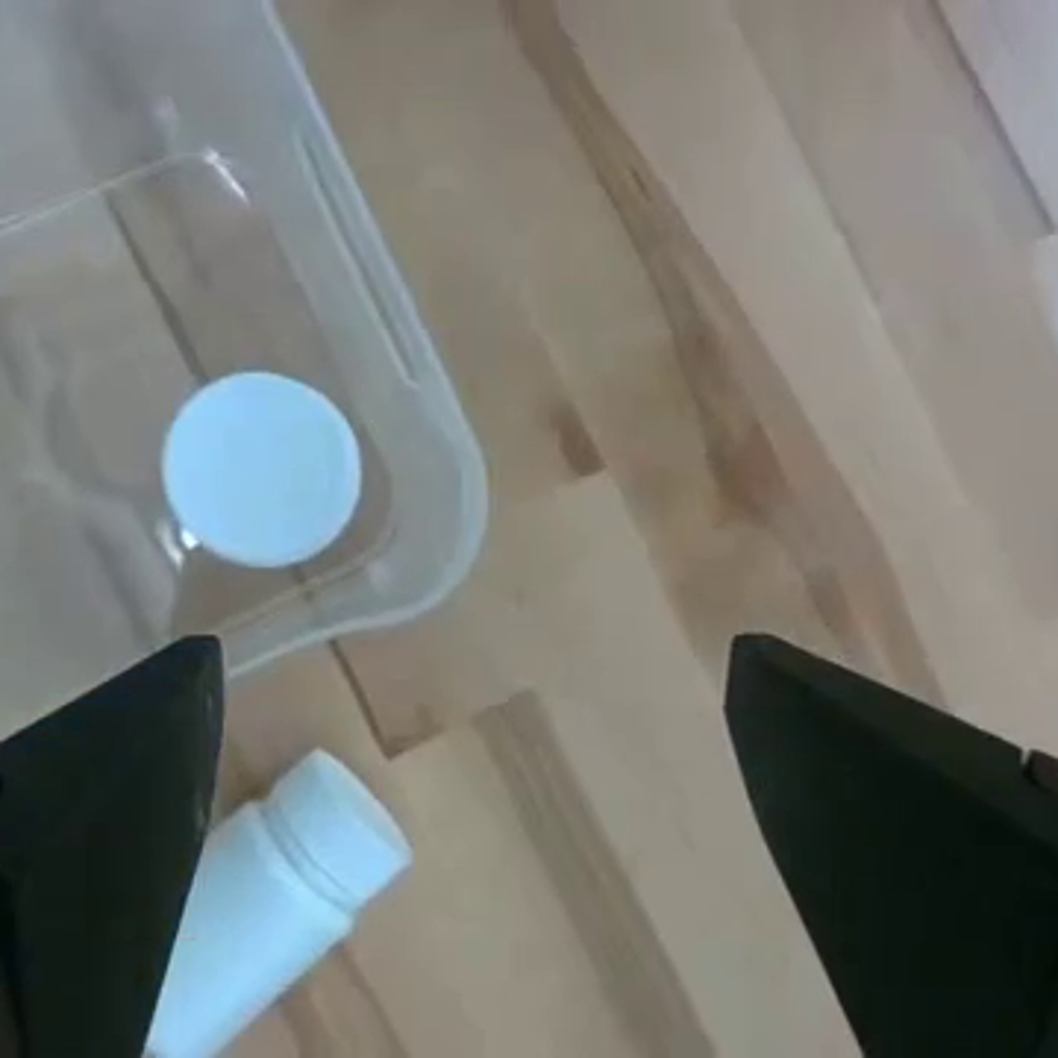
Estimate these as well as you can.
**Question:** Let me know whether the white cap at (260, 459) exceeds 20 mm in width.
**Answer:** Yes

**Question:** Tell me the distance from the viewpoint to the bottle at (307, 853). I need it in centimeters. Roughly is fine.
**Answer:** 22 cm or so.

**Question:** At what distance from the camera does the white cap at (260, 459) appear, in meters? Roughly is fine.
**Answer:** I'd say 0.18 m.

